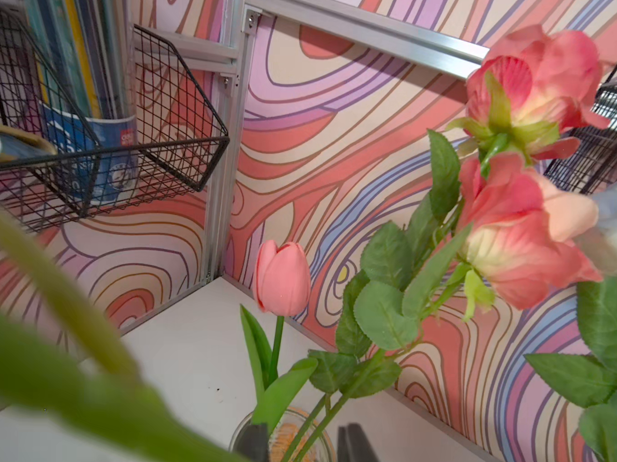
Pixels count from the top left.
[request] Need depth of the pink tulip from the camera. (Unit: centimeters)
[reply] 18.8
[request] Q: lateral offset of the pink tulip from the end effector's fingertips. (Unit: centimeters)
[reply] left by 1.8
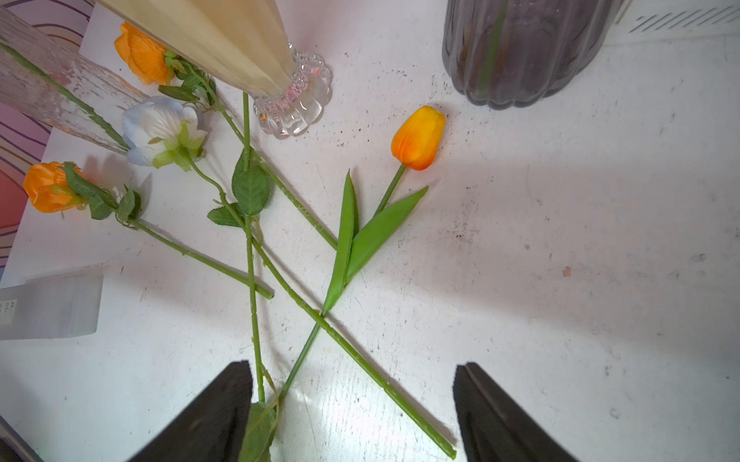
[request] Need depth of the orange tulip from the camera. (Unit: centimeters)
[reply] 19.4
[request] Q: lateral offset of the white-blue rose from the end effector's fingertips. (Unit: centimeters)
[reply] left by 21.5
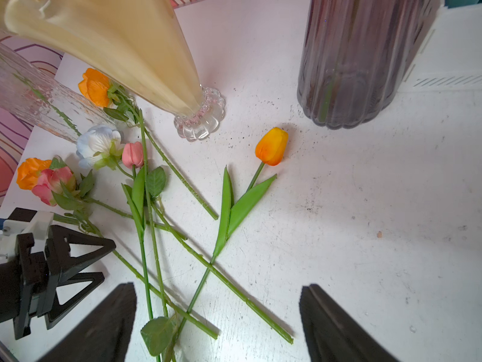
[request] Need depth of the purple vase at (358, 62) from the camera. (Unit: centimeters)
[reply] 17.3
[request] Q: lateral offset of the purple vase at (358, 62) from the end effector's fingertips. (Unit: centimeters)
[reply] right by 11.6
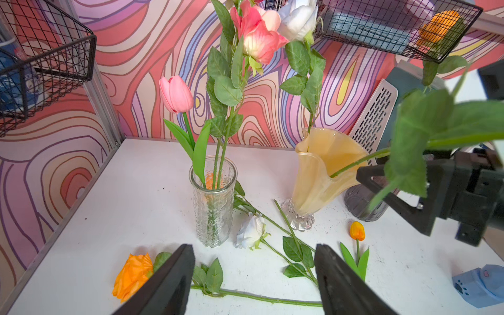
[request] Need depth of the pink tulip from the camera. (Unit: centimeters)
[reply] 21.2
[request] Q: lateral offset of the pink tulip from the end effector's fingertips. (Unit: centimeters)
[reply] left by 9.2
